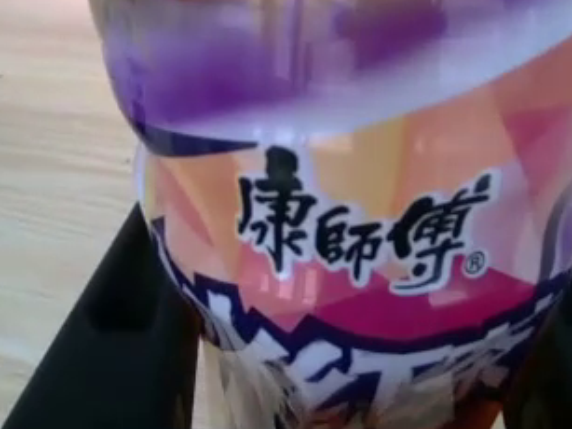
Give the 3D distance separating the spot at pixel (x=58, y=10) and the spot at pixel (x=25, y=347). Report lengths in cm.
33.0 cm.

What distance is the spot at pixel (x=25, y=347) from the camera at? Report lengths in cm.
22.2 cm.

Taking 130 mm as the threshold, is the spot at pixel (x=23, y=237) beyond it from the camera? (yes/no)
Yes.

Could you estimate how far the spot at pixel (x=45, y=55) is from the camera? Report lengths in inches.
15.9 in.

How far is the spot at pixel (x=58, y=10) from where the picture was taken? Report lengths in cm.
46.5 cm.

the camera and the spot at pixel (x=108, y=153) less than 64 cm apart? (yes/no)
Yes.

